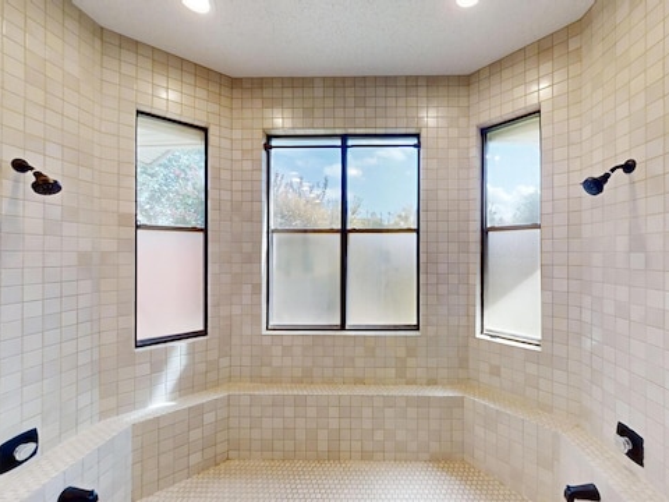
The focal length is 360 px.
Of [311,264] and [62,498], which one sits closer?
[62,498]

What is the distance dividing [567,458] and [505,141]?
1834mm

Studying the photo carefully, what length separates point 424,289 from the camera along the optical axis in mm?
2420

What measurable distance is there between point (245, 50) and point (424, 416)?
2.51 metres

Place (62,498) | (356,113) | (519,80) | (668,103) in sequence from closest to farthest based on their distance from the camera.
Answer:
(668,103) → (62,498) → (519,80) → (356,113)

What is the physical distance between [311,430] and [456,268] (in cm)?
141

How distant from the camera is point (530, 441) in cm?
184

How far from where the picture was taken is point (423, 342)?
242 centimetres

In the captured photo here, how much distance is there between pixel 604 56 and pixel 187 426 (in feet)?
9.85

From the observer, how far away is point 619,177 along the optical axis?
4.87 feet

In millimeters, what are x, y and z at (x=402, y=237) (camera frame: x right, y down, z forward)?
(490, -95, 2538)

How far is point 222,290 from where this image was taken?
2.56 m

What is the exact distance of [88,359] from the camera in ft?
6.86

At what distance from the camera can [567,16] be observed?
177cm

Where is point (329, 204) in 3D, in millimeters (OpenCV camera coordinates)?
(-20, -336, 2631)

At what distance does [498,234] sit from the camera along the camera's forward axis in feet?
7.50

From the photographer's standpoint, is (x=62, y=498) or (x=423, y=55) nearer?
(x=62, y=498)

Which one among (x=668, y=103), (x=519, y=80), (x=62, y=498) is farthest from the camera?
(x=519, y=80)

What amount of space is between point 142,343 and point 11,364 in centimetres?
63

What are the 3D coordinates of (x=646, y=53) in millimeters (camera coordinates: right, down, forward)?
(1267, -803, 1337)

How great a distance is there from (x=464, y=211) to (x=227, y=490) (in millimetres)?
2189

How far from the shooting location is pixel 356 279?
259 cm

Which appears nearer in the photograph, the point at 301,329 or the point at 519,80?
the point at 519,80
